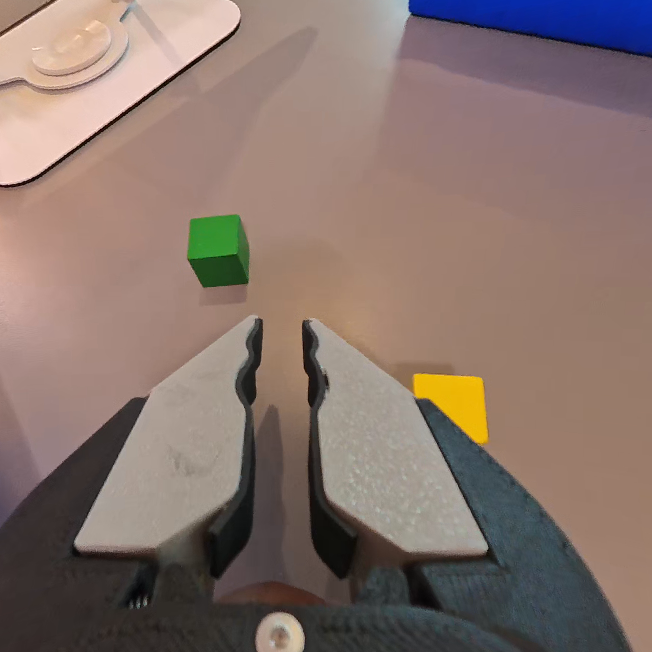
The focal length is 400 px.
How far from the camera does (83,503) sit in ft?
0.209

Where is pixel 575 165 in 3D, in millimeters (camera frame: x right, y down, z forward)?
(130, -83, 239)

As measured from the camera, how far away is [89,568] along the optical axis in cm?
5.4

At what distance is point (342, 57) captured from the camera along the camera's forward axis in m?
0.295

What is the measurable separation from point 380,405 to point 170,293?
0.157 metres

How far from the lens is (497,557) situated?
0.063m

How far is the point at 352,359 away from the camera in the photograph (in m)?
0.110

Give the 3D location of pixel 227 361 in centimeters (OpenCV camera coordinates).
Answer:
(-2.7, 1.0, 10.5)

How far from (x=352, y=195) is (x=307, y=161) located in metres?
0.039

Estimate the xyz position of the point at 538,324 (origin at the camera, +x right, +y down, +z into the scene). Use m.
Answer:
(0.095, 0.001, 0.196)

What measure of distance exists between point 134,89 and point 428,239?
9.23 inches

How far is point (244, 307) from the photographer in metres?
0.206

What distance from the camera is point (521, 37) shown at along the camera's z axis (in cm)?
29.2

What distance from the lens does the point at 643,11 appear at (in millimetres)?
257

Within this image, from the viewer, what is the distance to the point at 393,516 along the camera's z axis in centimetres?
6.8
